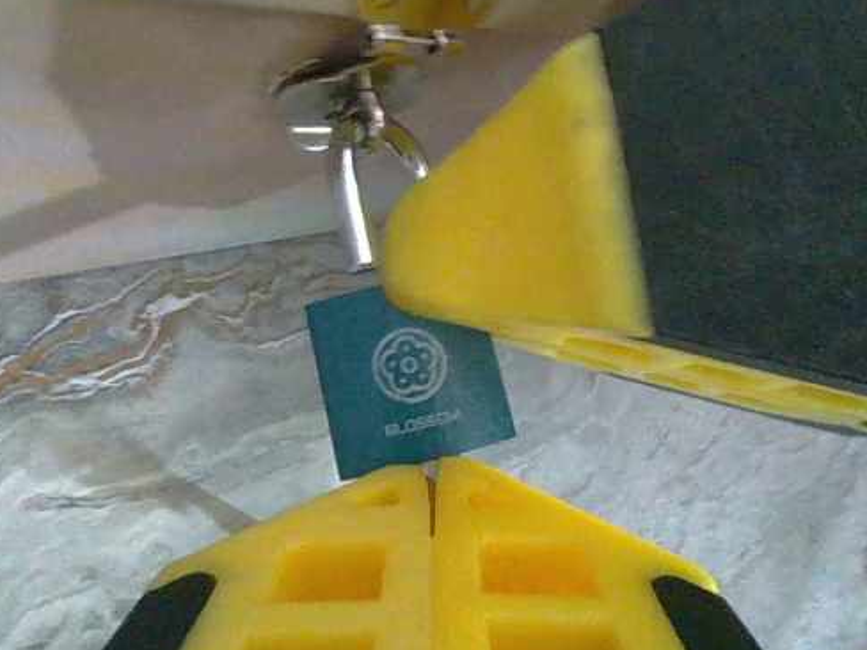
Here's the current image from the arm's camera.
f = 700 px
<question>how far away is the padlock at 356,121 from the camera in this shot
A. 2.0 in
B. 3.6 in</question>
<answer>B</answer>
<question>how far away is the key at 407,375 from the camera in this shot
A. 5.9 in
B. 3.6 in</question>
<answer>B</answer>
<question>In the image from the wrist camera, what shift lines the gripper up on the key at 407,375? In inches, please.</question>
<answer>left: 0.1 in, up: 0.6 in</answer>
<question>Find the left/right offset of the padlock at 356,121 relative to the tips of the gripper. In inches, please.</question>
<answer>left: 0.4 in</answer>
